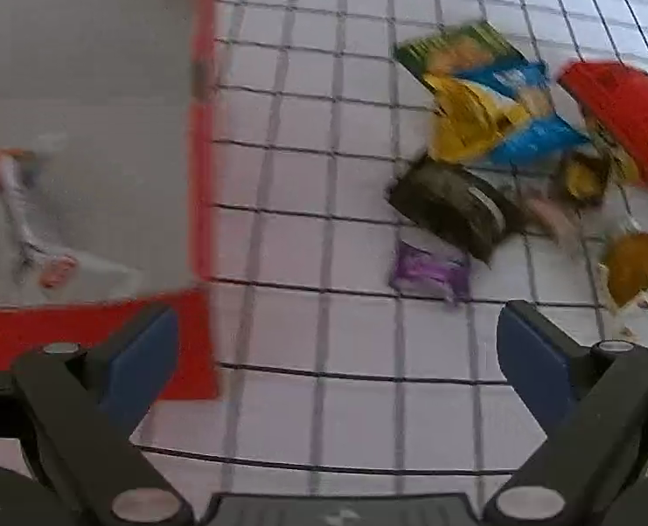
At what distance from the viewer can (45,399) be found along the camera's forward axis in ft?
0.273

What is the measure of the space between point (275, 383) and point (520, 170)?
0.201m

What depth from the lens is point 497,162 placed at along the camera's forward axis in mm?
373

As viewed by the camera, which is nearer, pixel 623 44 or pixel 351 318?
pixel 351 318

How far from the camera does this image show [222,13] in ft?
1.455

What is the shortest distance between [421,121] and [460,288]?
0.123m

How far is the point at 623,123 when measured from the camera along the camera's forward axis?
338 mm

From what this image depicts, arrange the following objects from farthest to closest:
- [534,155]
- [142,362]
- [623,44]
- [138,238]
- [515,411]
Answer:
[623,44] → [534,155] → [138,238] → [515,411] → [142,362]

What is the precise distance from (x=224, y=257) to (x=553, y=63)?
29.1cm

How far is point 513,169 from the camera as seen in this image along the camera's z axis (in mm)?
389

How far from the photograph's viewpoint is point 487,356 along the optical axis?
320 millimetres

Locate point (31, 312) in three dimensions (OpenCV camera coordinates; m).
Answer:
(-0.093, 0.018, 0.196)

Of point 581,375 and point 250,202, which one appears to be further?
point 250,202

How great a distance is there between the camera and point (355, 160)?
0.381 meters

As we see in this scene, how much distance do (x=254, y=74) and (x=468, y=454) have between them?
0.880 feet

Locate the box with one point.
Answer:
(190, 133)

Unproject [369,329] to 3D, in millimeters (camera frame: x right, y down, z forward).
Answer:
(22, 33, 323)

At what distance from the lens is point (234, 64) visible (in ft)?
1.364
